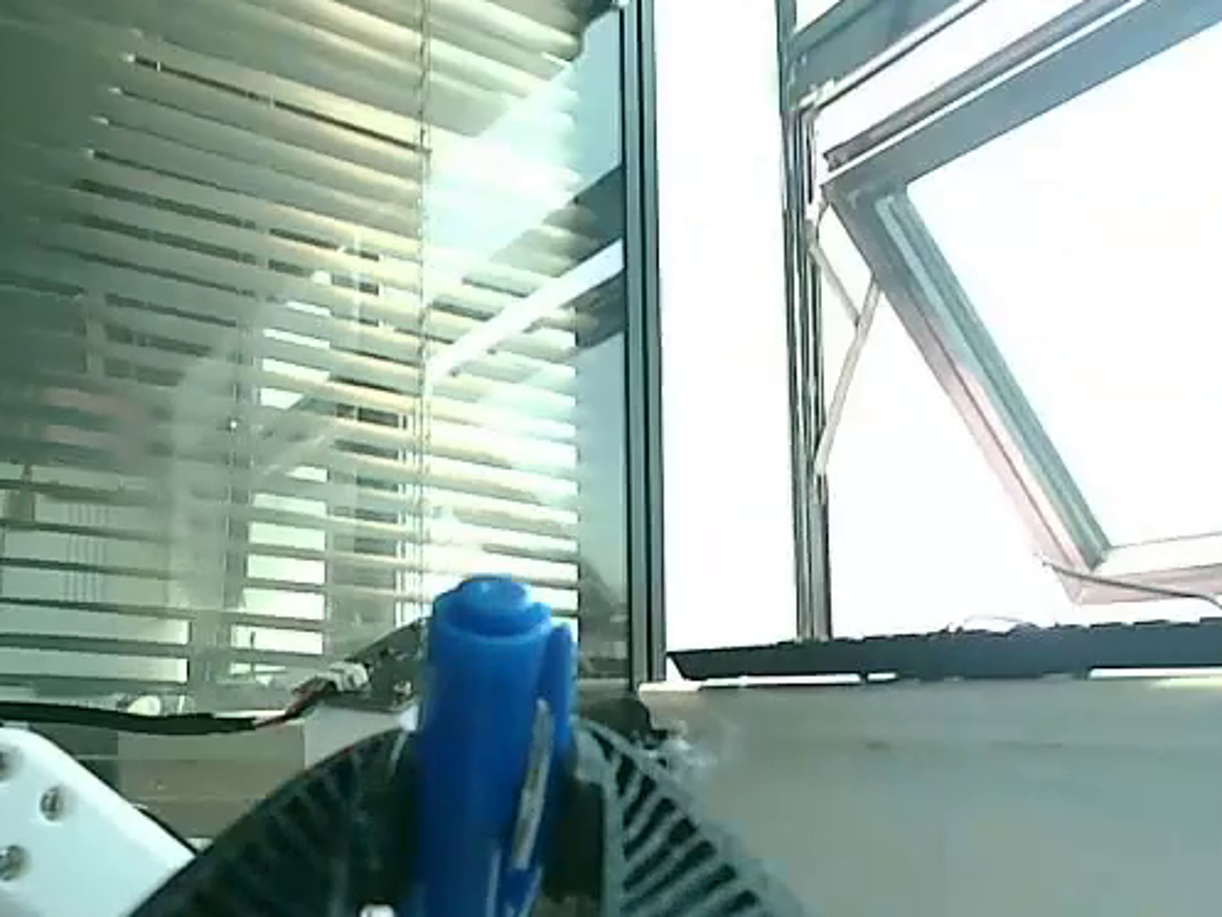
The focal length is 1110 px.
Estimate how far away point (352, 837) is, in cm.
10.7
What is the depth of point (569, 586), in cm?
84.9
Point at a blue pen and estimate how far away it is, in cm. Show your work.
Position in the image: (492, 741)
Edges: (414, 853), (542, 863)
Size in pixels = √((542 - 414)² + (863 - 853)²) = 128 px
Physical size ≈ 1.4 cm
Depth = focal length · physical size / size in pixels = 1110 · 1.4 / 128 = 12.1 cm
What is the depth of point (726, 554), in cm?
89.1
